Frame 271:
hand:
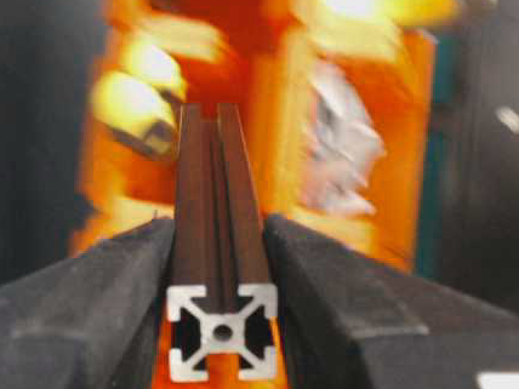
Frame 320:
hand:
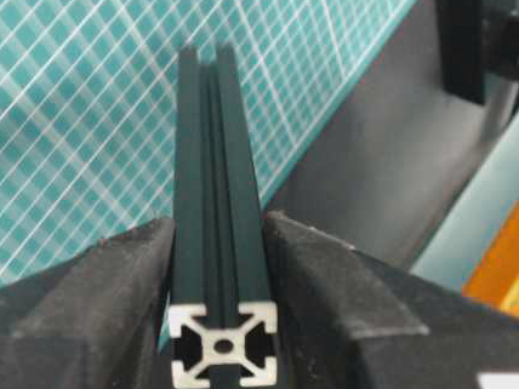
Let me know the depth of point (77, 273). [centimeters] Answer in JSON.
{"result_cm": 10.5}
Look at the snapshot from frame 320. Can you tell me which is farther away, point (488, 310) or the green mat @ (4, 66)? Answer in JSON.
{"result": "green mat @ (4, 66)"}
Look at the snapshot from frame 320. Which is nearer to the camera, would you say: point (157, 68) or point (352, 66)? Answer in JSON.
{"result": "point (157, 68)"}
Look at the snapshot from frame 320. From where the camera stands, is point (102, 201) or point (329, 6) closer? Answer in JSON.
{"result": "point (102, 201)"}
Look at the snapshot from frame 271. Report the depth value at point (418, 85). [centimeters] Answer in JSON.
{"result_cm": 52.9}
